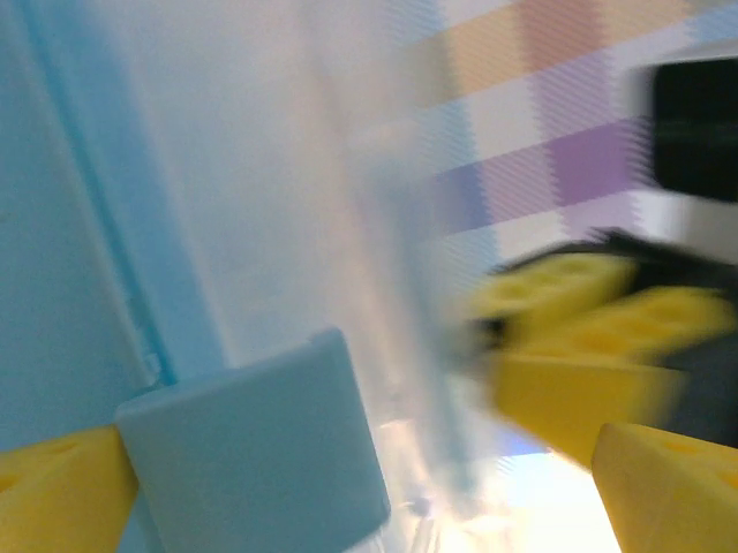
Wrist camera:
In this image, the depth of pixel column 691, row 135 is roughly 13 cm.
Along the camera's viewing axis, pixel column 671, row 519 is 7 cm out.
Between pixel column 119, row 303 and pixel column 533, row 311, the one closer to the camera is pixel column 533, row 311.
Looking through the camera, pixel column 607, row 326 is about 12 cm away.
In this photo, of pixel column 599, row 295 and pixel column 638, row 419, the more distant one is pixel column 599, row 295.
